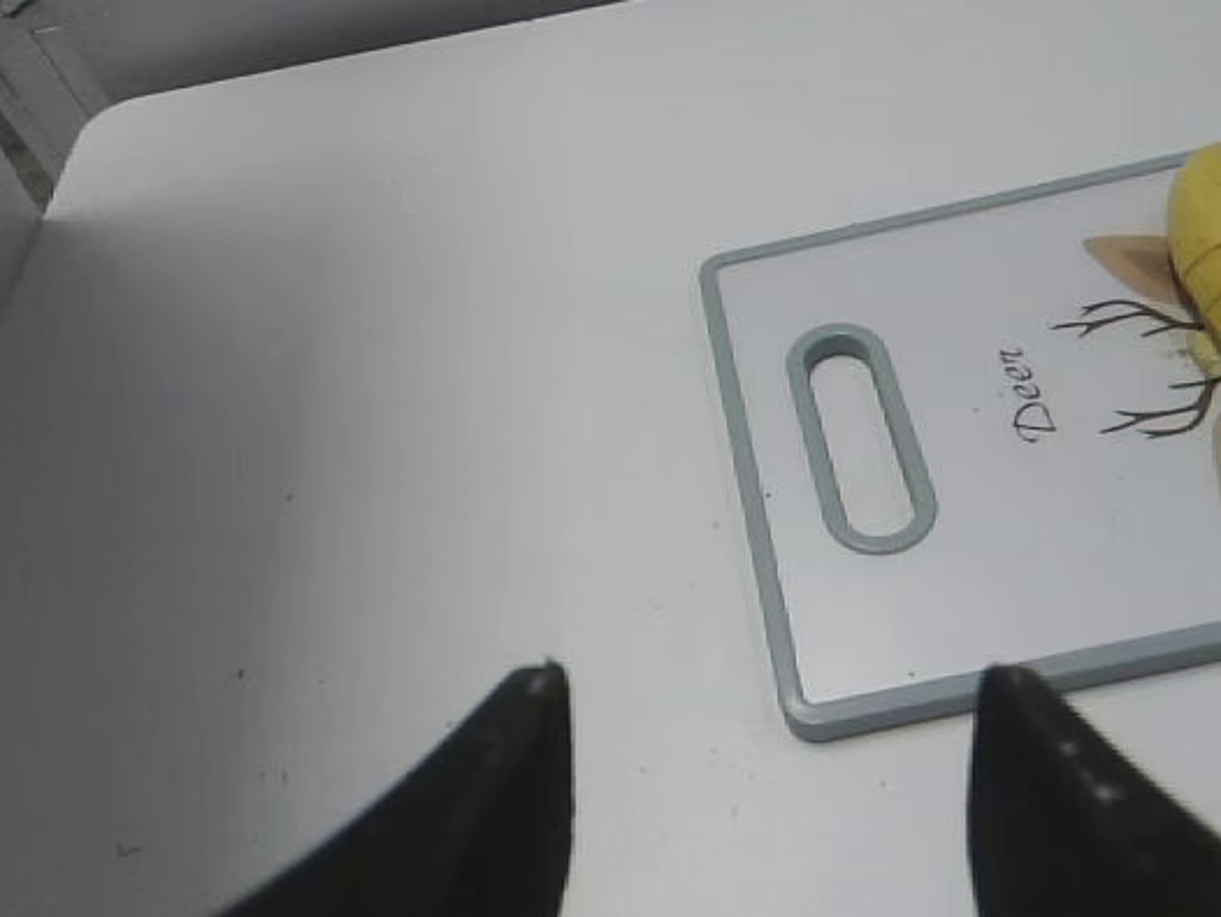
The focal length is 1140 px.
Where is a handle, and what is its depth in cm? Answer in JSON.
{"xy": [829, 342], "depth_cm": 44.6}
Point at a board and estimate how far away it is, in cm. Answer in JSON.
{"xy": [1115, 516], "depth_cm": 37.8}
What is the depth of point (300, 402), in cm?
47.2
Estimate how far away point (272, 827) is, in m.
0.356
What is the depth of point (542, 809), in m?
0.106
